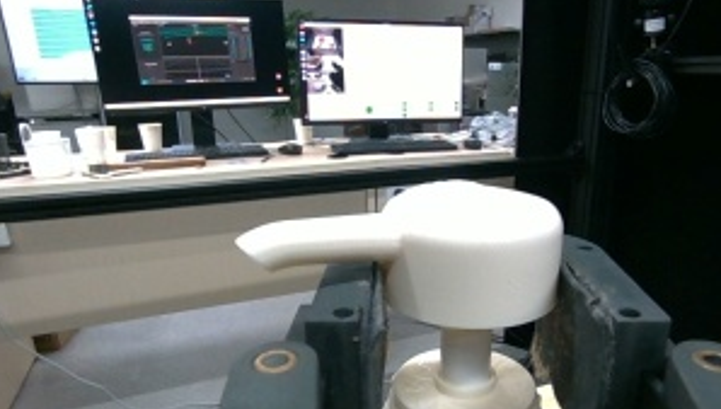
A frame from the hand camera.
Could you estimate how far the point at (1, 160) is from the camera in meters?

Roughly 1.76 meters from the viewpoint.

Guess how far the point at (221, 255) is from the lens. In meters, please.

About 1.67 meters.

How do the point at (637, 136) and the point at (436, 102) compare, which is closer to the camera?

The point at (637, 136) is closest.

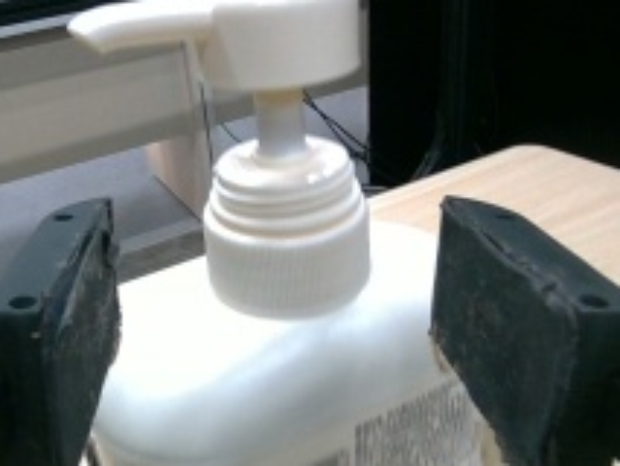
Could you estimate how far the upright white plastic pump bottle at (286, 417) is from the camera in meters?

Roughly 0.13 meters from the viewpoint.

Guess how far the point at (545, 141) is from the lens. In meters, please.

About 1.51 meters.

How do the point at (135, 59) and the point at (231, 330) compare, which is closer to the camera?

The point at (231, 330) is closest.

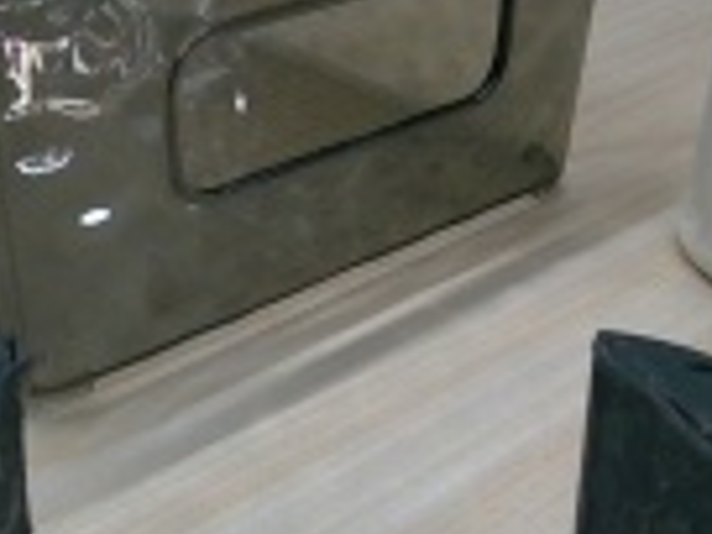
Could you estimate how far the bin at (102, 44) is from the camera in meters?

Roughly 0.18 meters from the viewpoint.

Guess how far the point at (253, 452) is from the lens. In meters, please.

About 0.20 meters.

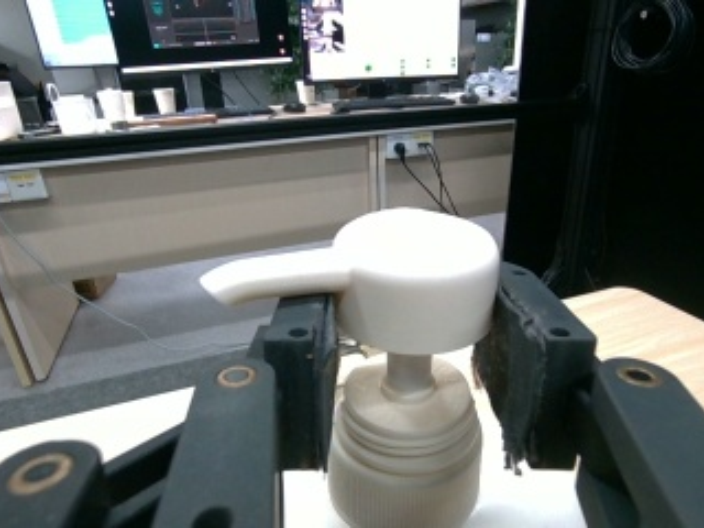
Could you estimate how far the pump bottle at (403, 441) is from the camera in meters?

Roughly 0.08 meters from the viewpoint.

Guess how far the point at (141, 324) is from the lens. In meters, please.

About 1.95 meters.

